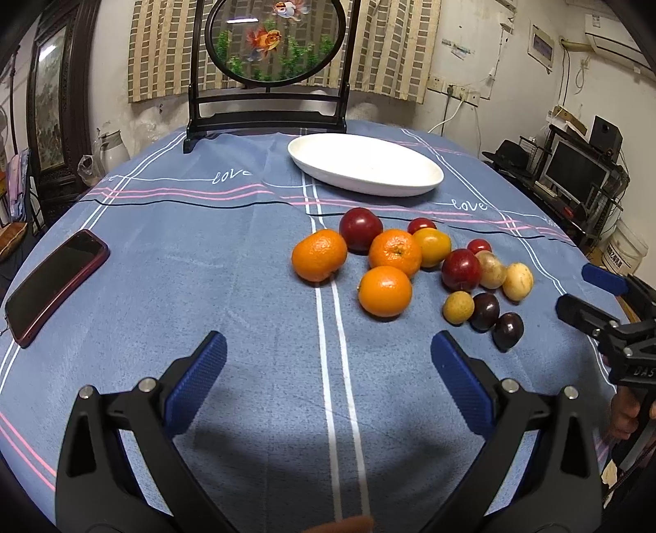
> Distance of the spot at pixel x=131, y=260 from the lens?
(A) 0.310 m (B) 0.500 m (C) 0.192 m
C
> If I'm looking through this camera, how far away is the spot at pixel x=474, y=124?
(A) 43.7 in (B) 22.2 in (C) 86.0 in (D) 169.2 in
A
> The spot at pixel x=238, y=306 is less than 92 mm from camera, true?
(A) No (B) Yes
A
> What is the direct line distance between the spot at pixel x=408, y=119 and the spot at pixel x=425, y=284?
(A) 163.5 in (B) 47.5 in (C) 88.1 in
B
